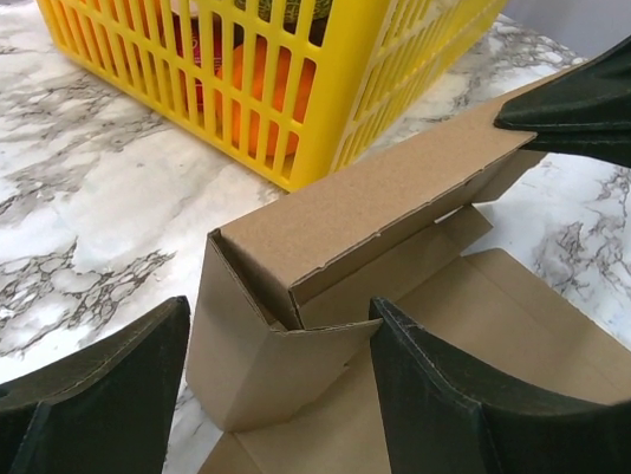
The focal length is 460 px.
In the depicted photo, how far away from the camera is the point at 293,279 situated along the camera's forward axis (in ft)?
0.370

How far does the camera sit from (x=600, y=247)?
352 millimetres

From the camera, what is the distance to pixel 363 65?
0.738 feet

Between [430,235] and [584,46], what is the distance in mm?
467

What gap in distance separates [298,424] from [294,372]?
0.081 m

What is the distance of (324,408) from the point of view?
233mm

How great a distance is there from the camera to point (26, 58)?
369mm

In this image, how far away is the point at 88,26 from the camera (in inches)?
12.57

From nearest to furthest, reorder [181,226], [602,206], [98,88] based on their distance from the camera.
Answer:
[181,226], [98,88], [602,206]

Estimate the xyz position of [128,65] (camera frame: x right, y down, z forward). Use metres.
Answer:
(-0.134, -0.123, 0.328)

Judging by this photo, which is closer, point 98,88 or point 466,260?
point 466,260

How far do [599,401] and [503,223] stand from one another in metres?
0.135

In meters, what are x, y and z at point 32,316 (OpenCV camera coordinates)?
(-0.148, 0.041, 0.233)

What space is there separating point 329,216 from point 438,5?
204 mm

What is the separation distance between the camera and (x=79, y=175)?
0.984ft

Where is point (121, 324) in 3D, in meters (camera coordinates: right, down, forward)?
(-0.103, 0.046, 0.240)

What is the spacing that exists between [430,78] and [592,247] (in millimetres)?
188

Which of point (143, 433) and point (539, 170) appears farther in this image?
point (539, 170)

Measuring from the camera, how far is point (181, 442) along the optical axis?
0.209 m

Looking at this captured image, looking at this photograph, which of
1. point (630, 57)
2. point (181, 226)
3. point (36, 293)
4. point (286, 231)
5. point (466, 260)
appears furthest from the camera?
point (466, 260)

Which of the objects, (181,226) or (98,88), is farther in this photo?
(98,88)

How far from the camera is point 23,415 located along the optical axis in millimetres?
58

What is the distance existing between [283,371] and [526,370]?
183 mm
